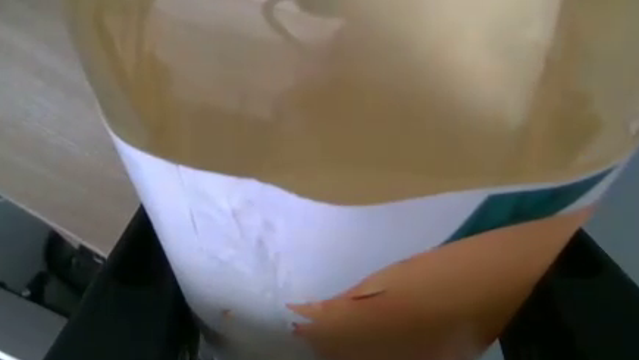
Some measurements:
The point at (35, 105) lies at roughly 40.9cm from the camera.
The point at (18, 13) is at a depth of 43.6cm.
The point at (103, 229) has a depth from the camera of 38.7cm.
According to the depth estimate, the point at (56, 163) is 39.4cm from the camera.
